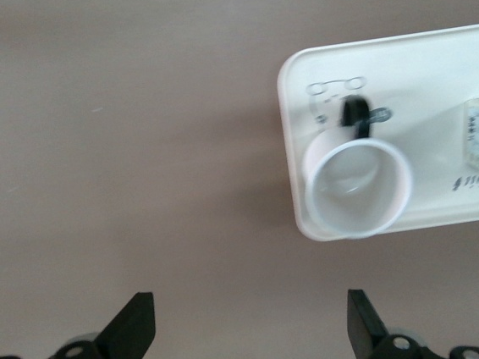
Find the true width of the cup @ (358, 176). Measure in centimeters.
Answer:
11.4 cm
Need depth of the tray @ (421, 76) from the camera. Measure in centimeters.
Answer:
34.3 cm
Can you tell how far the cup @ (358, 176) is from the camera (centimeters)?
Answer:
37.9 cm
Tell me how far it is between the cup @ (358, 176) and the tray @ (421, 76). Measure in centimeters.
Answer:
12.6 cm
